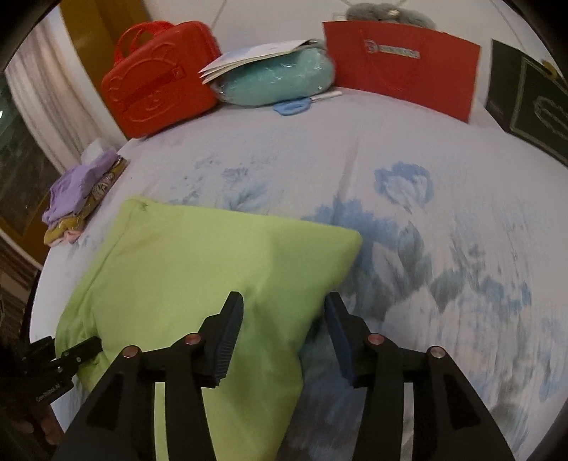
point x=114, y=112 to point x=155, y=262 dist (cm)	48.2
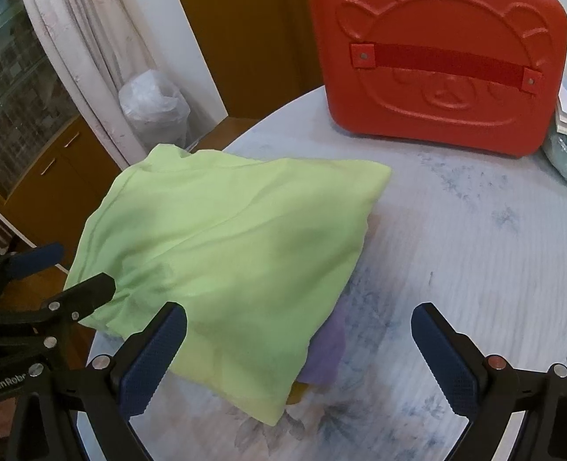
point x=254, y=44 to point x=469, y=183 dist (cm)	60.6
